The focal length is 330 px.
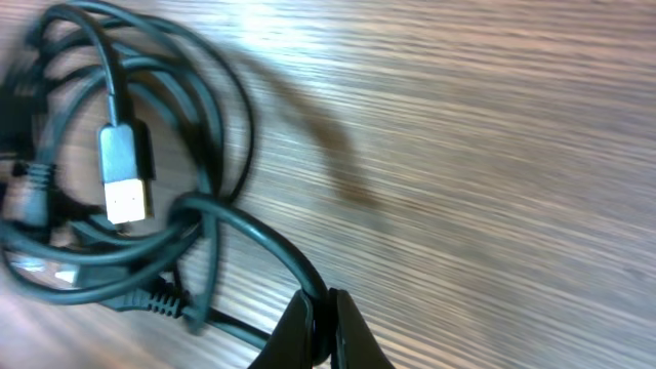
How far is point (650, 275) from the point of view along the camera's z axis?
12.3 centimetres

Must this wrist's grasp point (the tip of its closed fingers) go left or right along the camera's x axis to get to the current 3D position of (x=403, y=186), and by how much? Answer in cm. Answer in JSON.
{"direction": "right", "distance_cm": 3.7}

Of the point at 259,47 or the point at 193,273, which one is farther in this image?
the point at 193,273

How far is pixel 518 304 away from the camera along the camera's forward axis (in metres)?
0.141

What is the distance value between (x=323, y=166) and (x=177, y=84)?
90 millimetres

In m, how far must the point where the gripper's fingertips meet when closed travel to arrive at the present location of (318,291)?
0.008

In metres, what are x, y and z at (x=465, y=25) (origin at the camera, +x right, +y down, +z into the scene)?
(0.059, -0.066, 0.137)

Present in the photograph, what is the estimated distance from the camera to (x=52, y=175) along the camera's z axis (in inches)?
6.20

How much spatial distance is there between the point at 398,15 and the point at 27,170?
0.609ft

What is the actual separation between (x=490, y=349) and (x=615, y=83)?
0.389ft

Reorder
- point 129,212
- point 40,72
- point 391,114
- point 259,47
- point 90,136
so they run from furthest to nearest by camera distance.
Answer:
1. point 90,136
2. point 40,72
3. point 259,47
4. point 391,114
5. point 129,212

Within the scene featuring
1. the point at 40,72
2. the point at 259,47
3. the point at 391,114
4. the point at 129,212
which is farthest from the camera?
the point at 40,72

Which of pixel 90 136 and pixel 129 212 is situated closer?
pixel 129 212

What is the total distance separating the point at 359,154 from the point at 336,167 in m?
0.013

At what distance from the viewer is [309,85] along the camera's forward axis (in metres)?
0.167

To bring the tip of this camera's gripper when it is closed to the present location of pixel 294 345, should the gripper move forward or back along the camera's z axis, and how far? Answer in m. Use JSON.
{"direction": "back", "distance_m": 0.033}

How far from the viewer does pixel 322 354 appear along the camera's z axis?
8.5cm

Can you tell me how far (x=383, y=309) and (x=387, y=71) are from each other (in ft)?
0.376

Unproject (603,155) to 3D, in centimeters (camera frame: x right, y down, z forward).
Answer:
(10.5, -1.1, 12.4)

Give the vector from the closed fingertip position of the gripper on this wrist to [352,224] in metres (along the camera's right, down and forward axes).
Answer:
(0.014, -0.014, 0.072)

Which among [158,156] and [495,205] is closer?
[495,205]

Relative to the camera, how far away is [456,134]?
143 millimetres

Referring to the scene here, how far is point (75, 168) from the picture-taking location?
0.812 feet

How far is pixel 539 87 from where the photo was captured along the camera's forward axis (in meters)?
0.130

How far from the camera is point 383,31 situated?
150 mm

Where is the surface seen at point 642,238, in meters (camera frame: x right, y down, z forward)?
(0.118, 0.020, 0.122)

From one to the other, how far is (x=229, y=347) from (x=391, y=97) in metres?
0.178
